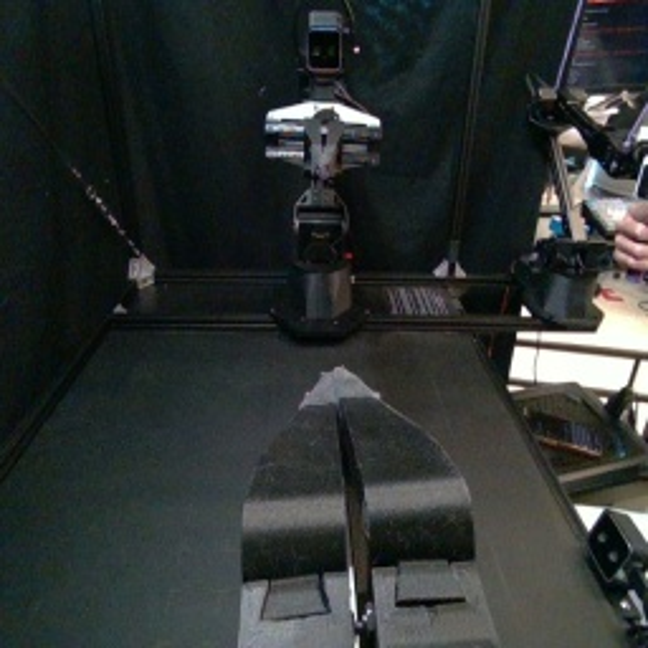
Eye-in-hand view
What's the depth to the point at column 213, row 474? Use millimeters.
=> That's 541 millimeters.
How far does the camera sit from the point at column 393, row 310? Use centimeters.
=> Depth: 90.0 centimeters.
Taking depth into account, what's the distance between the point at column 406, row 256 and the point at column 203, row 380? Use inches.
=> The distance is about 22.0 inches.
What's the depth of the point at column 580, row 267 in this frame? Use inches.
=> I'd say 32.9 inches.
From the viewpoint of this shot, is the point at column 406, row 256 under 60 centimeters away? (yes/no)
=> No.
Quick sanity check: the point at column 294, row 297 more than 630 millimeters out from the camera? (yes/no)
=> Yes.
